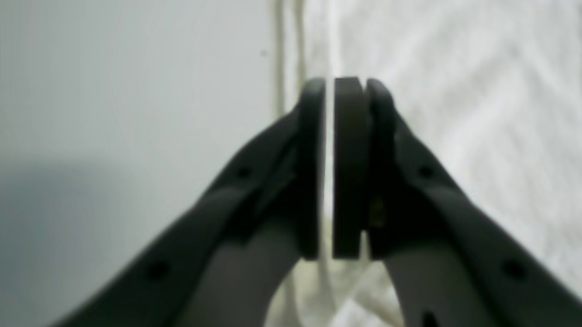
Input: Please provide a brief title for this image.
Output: Robotic Gripper Above Pale Fabric
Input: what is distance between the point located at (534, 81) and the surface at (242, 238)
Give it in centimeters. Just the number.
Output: 19.8
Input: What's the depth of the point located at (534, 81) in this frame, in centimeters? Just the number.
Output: 20.8
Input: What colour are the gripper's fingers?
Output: The gripper's fingers are black.
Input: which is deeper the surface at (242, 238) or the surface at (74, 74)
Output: surface at (74, 74)
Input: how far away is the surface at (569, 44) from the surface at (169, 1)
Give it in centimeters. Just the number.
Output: 21.2
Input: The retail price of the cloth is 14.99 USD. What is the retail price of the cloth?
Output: 14.99 USD
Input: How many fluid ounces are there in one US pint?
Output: There are 16 US fluid ounces in one US pint.
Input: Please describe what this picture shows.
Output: A blurry close-up shows a dark gripper positioned over pale, crumpled fabric that lies on a plain light grey surface.
